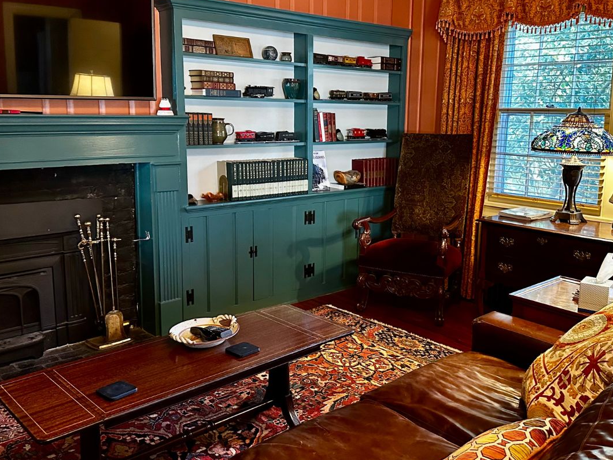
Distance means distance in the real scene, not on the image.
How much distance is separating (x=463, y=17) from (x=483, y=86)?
0.55m

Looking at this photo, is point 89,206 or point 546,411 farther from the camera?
point 89,206

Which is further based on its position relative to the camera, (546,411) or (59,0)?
(59,0)

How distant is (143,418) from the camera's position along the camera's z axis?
3.00 metres

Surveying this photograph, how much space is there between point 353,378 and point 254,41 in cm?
246

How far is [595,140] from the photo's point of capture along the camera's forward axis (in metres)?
3.59

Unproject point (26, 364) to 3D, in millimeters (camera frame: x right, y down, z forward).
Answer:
(-1539, 742, 3600)

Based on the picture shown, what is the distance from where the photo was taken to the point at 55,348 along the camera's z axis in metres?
3.83

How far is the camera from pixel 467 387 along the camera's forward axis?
2226 mm

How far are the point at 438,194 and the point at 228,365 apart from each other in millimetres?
2664

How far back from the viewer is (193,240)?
4.14 m

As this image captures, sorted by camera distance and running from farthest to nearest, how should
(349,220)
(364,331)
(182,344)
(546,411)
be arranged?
(349,220) → (364,331) → (182,344) → (546,411)

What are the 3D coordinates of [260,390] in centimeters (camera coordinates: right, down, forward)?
(-23, 82, 324)

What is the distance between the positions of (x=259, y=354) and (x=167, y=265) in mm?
1664

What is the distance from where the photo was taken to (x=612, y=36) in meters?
3.98

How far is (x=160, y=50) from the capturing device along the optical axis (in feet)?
13.2

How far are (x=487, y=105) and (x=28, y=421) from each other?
3.70 metres

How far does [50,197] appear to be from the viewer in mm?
3672

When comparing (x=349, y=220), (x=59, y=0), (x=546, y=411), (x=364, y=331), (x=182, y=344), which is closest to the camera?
(x=546, y=411)

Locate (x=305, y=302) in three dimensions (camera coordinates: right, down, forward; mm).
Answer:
(-8, 552, 4769)

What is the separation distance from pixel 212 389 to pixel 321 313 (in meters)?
2.16

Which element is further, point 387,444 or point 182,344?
point 182,344

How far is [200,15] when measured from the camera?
394 centimetres
